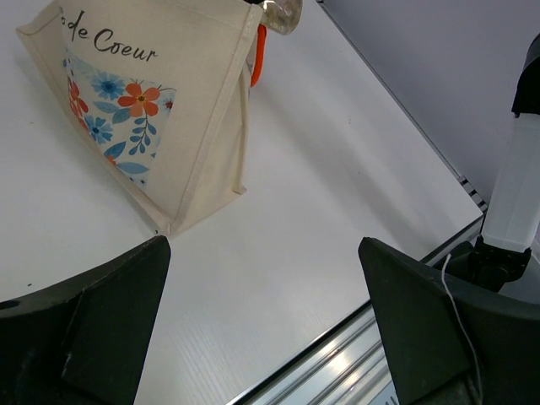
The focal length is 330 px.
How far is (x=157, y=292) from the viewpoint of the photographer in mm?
135

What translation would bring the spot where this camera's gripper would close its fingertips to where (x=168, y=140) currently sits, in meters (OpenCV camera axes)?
(-0.107, -0.088, 0.199)

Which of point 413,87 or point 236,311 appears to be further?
point 413,87

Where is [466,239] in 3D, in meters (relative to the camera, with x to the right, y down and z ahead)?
(0.379, 0.065, 0.634)

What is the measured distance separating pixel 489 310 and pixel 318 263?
42.4 centimetres

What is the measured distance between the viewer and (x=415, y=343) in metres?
0.099

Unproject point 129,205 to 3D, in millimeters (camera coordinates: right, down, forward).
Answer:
(-185, 0, 427)

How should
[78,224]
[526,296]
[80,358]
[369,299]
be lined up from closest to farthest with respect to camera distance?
1. [80,358]
2. [78,224]
3. [369,299]
4. [526,296]

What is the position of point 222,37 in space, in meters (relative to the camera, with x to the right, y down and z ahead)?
(-0.046, -0.157, 0.305)

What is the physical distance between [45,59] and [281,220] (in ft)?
1.277

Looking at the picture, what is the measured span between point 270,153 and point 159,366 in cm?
35.1

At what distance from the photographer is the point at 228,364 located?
38.1cm

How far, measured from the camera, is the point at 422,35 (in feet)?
2.488

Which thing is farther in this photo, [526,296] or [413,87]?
[413,87]

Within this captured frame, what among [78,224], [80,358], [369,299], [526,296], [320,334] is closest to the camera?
[80,358]

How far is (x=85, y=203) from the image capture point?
408 millimetres

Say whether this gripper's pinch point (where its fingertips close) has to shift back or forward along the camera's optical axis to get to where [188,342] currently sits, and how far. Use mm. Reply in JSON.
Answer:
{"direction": "forward", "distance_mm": 228}

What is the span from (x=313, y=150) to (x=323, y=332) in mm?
312

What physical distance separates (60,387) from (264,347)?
360 mm

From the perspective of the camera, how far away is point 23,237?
366mm

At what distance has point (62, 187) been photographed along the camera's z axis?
1.336ft

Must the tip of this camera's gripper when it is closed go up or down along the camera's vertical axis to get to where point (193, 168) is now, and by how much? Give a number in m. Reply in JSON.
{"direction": "up", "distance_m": 0.060}

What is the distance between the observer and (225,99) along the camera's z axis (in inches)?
12.99

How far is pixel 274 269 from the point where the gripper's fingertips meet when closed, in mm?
317

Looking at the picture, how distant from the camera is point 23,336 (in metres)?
0.061
